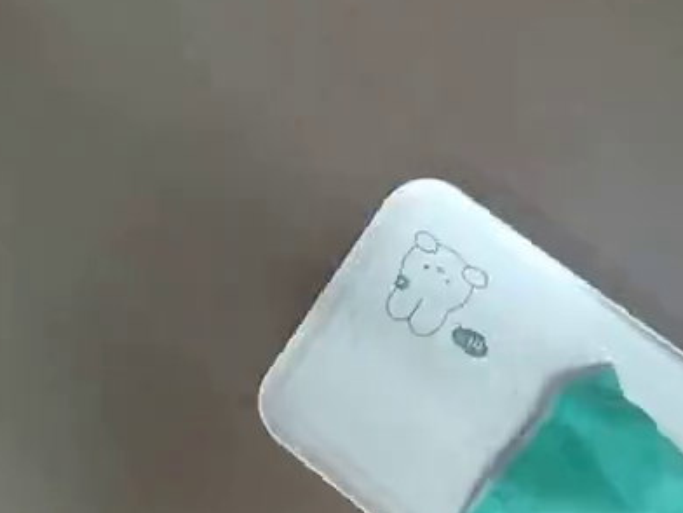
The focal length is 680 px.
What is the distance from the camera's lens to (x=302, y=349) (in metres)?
0.48

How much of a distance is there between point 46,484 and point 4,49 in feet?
1.12

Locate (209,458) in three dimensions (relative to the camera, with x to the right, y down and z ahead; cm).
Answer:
(-9.8, 15.1, 50.6)

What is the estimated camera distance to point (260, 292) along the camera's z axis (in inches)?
19.68

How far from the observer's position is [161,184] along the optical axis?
0.53 m

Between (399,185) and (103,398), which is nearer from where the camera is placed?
(399,185)

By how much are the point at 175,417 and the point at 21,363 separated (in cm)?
13.8

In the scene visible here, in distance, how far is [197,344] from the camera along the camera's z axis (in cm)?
51.2

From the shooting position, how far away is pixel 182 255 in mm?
519

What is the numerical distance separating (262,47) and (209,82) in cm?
4.7

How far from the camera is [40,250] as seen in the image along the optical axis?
0.55 meters

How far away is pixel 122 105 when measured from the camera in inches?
21.09

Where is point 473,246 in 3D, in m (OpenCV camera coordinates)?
(0.090, -0.006, 0.455)

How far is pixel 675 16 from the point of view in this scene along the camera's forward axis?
42.3 cm

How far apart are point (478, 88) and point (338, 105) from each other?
9.8 centimetres

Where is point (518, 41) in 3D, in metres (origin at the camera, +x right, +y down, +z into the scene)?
(0.118, -0.143, 0.452)

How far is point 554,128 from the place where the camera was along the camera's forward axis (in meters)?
0.44

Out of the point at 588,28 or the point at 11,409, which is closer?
the point at 588,28

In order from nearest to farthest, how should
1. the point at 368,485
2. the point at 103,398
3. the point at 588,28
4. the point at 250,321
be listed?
the point at 588,28 < the point at 368,485 < the point at 250,321 < the point at 103,398

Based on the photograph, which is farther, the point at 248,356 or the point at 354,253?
the point at 248,356

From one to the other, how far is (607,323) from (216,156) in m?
0.30

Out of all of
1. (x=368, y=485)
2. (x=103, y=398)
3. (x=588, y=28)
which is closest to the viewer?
(x=588, y=28)
